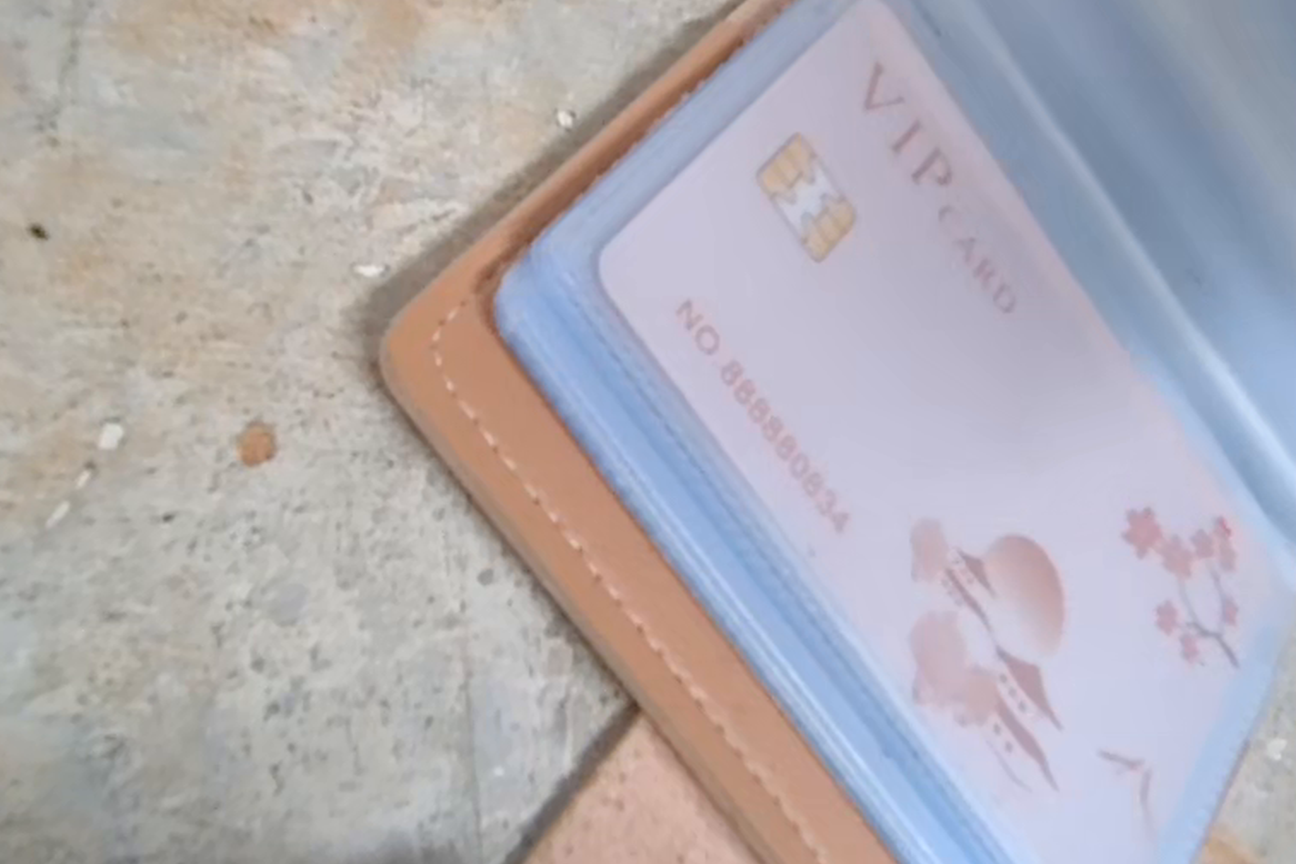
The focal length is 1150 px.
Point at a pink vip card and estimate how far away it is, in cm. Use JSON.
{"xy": [1033, 556], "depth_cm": 12.7}
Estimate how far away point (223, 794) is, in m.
0.090
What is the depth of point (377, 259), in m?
0.105
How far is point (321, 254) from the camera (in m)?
0.103
